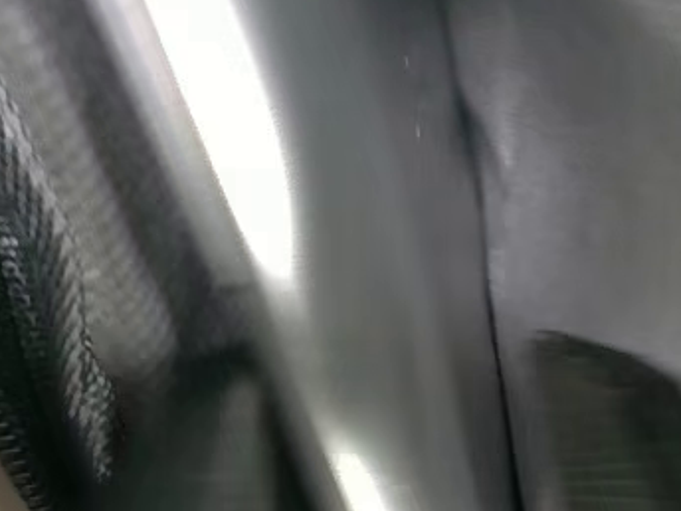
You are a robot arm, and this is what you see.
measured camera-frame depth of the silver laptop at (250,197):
72 mm
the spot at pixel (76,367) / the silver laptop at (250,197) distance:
32 mm
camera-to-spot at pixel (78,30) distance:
70 mm
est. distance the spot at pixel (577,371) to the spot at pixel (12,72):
63 mm
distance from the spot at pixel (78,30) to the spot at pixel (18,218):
20 mm
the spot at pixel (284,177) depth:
73 mm
